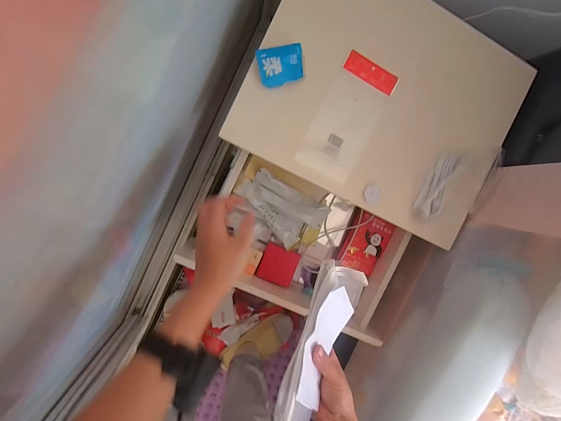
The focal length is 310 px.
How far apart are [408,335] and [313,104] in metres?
0.461

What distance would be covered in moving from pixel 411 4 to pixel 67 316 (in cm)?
72.3

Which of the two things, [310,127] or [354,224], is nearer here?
[310,127]

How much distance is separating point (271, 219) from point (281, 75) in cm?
25.8

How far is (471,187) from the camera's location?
547 millimetres

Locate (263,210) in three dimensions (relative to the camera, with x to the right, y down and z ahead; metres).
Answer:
(-0.034, -0.001, 0.595)

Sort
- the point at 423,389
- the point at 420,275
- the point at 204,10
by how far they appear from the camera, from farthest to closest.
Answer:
the point at 420,275, the point at 423,389, the point at 204,10

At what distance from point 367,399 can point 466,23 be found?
73.8cm

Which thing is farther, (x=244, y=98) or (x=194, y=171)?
(x=194, y=171)

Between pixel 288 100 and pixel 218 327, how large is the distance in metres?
0.693

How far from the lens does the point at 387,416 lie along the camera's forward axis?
582 millimetres

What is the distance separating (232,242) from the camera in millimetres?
382

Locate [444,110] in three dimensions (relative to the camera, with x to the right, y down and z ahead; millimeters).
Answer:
(309, -189, 575)

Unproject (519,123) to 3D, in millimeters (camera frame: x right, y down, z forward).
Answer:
(454, -164, 580)

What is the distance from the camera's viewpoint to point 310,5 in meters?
0.543

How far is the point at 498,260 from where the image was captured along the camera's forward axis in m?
0.500

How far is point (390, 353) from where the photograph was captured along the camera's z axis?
60.4cm

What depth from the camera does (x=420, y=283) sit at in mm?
612

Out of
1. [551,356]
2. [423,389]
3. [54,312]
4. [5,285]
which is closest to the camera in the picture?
[5,285]

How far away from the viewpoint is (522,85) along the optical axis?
0.544 meters

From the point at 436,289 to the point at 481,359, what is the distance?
0.127 meters

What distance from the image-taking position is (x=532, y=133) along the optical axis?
55.3cm

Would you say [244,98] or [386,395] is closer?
[244,98]
